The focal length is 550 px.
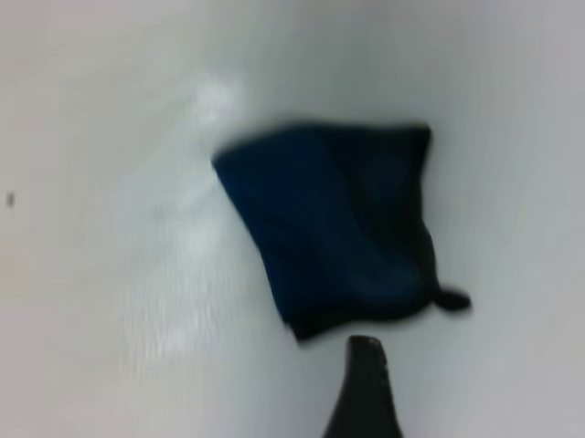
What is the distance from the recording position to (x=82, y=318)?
0.29 meters

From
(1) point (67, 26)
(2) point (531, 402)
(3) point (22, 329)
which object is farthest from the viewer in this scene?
(2) point (531, 402)

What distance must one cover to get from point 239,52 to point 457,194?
136 mm

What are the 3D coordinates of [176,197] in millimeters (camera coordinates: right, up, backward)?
(-55, 13, -278)

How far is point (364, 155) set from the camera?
0.917 ft

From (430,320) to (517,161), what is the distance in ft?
0.33

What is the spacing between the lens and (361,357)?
11.2 centimetres

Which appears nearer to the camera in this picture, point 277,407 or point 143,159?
point 143,159

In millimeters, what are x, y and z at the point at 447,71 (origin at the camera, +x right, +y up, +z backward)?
(78, 75, -275)

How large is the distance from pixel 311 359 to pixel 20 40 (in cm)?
21.9

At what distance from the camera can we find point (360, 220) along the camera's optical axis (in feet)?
0.94

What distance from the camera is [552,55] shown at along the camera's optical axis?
10.99 inches

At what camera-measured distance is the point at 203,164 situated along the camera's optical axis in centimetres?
27.4

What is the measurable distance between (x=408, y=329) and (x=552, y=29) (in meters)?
0.17

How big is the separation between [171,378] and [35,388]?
72 millimetres

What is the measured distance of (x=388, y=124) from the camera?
0.28 m

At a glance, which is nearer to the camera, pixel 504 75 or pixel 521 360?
pixel 504 75

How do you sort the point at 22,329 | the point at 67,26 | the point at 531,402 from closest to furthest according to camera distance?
the point at 67,26 → the point at 22,329 → the point at 531,402

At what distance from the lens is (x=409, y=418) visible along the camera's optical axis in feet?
1.13

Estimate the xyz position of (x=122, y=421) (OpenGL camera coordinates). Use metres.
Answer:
(-0.094, -0.113, -0.319)

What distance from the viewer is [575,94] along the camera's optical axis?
288 mm

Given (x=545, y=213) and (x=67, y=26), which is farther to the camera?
(x=545, y=213)

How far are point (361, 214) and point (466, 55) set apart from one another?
9.3cm
